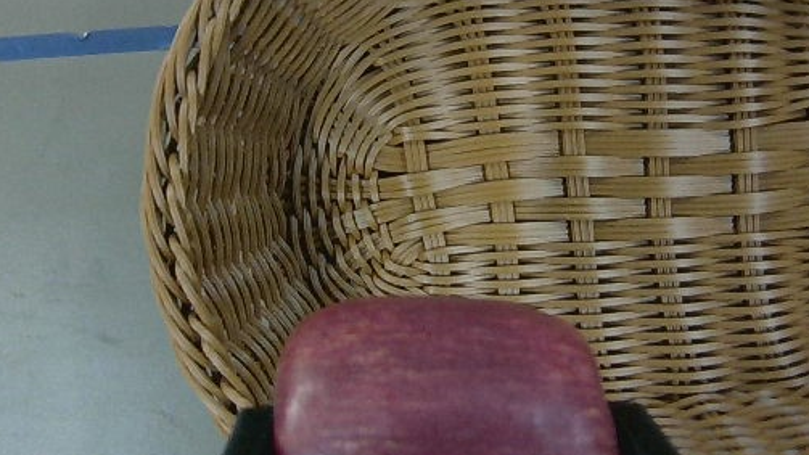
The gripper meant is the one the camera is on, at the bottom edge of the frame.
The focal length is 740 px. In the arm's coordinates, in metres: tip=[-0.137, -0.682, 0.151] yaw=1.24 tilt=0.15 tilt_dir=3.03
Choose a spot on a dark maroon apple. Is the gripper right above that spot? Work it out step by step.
Dark maroon apple: pixel (443, 426)
Spot straight below the gripper: (441, 444)
Gap right in the picture ≈ -0.001 m
Gap up in the picture ≈ 0.011 m
Picture right, in the arm's axes = (cos(yaw), sin(yaw)) = (cos(1.24), sin(1.24)) = (0.325, 0.946)
Picture up, in the arm's axes = (-sin(yaw), cos(yaw)) = (-0.946, 0.325)
Move = gap right × picture right + gap up × picture up = -0.001 × (0.325, 0.946) + 0.011 × (-0.946, 0.325) = (-0.011, 0.003) m
Target = tip + move = (-0.137, -0.682) + (-0.011, 0.003) = (-0.148, -0.679) m
Length of the move = √((-0.011)² + 0.003²) = 0.011 m
Lined up (within 0.02 m)? 0.011 < 0.02, so yes
